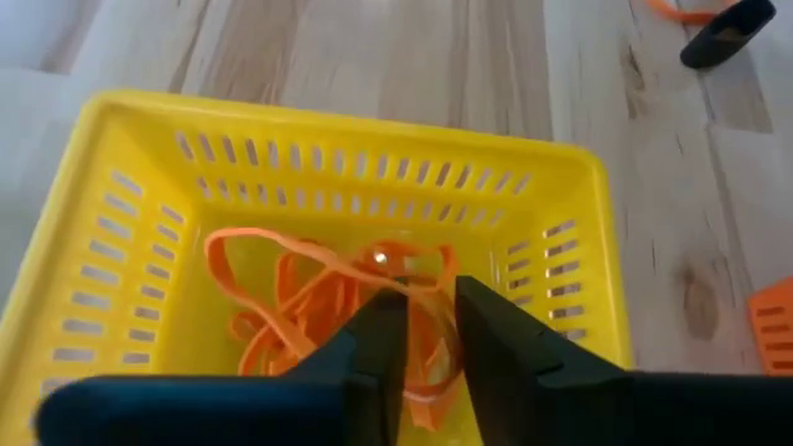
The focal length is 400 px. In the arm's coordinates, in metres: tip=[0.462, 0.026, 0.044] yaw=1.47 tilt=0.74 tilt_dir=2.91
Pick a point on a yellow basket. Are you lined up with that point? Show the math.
Yellow basket: pixel (182, 166)
Spot straight below the gripper: (409, 324)
Offset right in the image ~ -0.080 m
Offset up in the image ~ 0.045 m
Image right, in the arm's axes = (cos(yaw), sin(yaw)) = (cos(1.47), sin(1.47)) = (0.101, 0.995)
Image up, in the arm's axes = (-sin(yaw), cos(yaw)) = (-0.995, 0.101)
Move = offset right * image right + offset up * image up = -0.080 * (0.101, 0.995) + 0.045 * (-0.995, 0.101) = (-0.053, -0.075) m
Target = tip + move = (0.462, 0.026) + (-0.053, -0.075) = (0.409, -0.049) m
Distance to move = sqrt((-0.053)**2 + (-0.075)**2) = 0.092 m
Lined up (within 0.02 m)? 0.092 >= 0.02, so no
